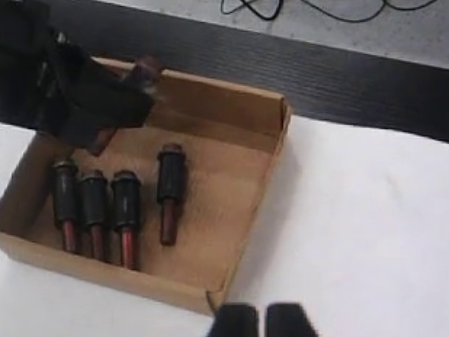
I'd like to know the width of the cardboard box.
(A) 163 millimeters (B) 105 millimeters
(A) 163 millimeters
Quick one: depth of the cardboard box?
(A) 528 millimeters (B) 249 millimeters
(A) 528 millimeters
